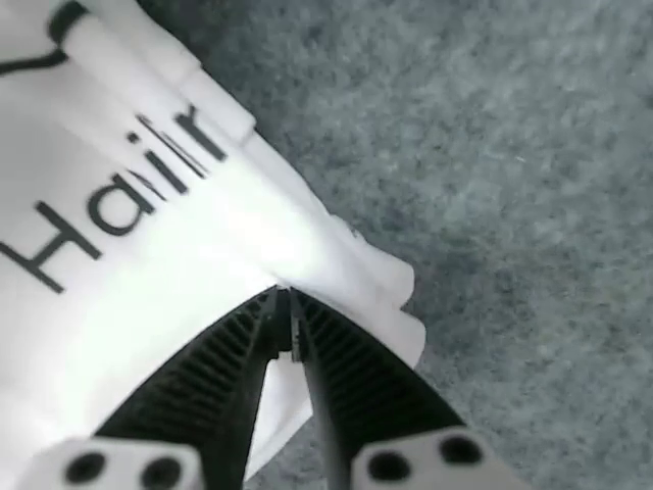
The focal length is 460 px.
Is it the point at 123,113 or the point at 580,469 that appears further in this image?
the point at 580,469

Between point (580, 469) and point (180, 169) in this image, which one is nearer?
point (180, 169)

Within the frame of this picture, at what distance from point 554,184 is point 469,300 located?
0.128ft

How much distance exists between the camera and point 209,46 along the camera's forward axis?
10.9 cm

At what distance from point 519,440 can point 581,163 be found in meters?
0.09

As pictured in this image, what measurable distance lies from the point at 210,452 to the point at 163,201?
0.214ft

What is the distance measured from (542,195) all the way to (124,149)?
4.14 inches

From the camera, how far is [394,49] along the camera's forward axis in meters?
0.11

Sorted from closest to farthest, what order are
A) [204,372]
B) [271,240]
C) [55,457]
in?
[55,457] → [204,372] → [271,240]

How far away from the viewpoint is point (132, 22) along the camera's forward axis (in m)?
0.10

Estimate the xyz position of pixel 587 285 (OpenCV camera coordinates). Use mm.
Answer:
(74, 13, 129)

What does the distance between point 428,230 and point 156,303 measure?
0.257 ft

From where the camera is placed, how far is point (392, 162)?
0.12 metres

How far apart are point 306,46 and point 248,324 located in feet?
0.22

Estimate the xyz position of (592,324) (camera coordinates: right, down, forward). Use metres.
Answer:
(0.078, 0.025, 0.134)

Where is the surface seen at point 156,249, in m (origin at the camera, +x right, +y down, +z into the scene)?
(-0.044, 0.003, 0.125)

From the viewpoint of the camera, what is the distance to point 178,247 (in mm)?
125

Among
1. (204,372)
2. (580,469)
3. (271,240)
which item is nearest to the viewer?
(204,372)

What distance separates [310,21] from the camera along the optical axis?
105 millimetres

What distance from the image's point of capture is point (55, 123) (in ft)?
0.36

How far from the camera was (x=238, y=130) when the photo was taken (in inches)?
4.43

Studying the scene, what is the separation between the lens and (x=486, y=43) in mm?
104

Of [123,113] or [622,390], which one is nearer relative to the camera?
[123,113]
